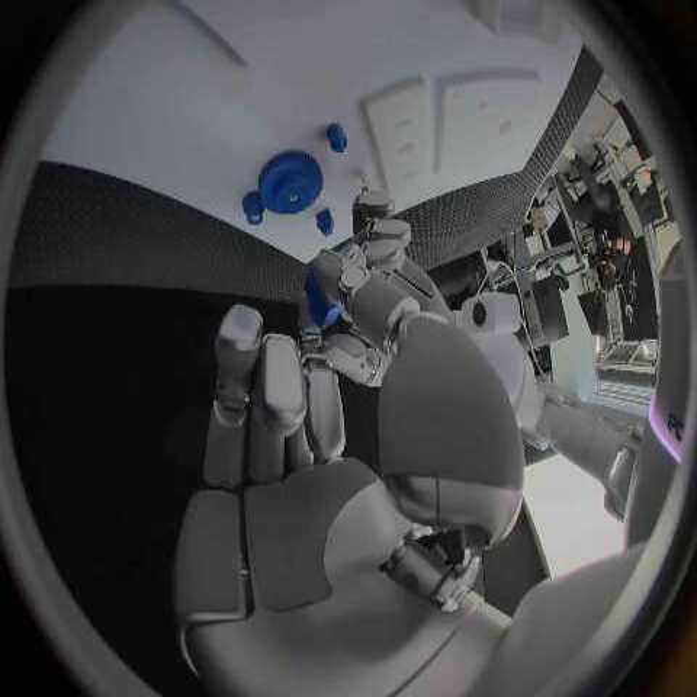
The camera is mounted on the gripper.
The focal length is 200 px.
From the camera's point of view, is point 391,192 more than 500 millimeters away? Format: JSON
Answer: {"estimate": false}
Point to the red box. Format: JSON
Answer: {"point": null}
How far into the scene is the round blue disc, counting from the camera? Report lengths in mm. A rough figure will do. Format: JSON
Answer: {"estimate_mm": 137}
